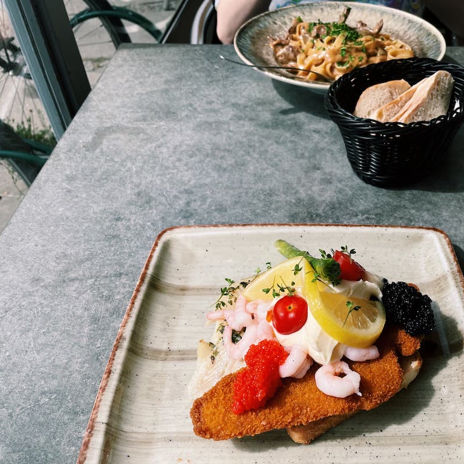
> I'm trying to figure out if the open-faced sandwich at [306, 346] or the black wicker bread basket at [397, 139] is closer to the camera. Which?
the open-faced sandwich
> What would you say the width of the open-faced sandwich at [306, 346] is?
approximately 0.136 metres
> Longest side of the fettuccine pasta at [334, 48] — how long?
approximately 0.166 metres
